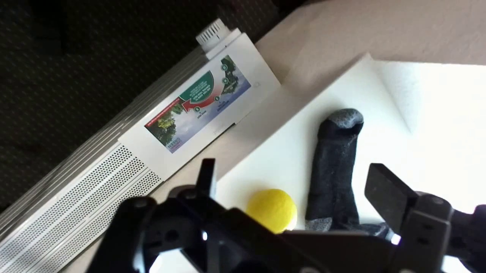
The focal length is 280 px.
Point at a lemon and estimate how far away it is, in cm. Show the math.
Pixel: (272, 209)
Edge pixels: (253, 194), (295, 223)
Size in the image = √((295 − 253)² + (223 − 194)²) = 51 px
Actual size ≈ 7.1 cm
Depth = focal length × actual size ÷ size in the image = 280 × 7.1 ÷ 51 = 39.0 cm
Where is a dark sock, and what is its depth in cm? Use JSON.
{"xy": [334, 166], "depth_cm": 42.0}
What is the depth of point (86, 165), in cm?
52.9
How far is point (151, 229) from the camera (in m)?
0.103
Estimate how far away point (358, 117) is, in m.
0.407
